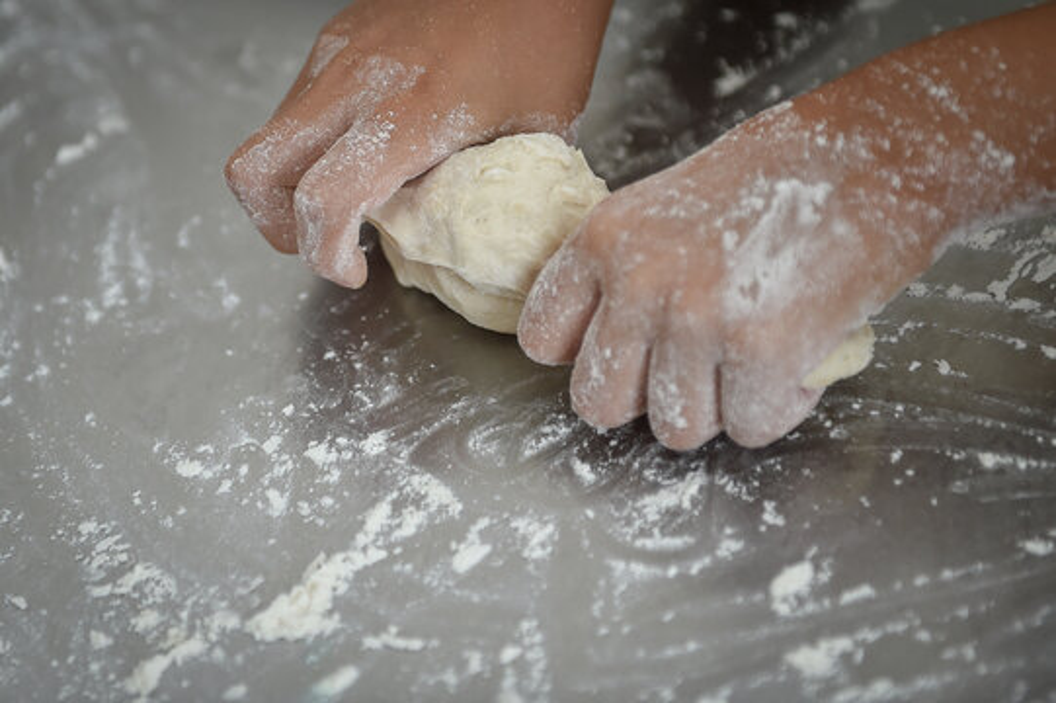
How far from the camera would you say the ball of dough near column 512, row 233 is (cm)? -> 46.1
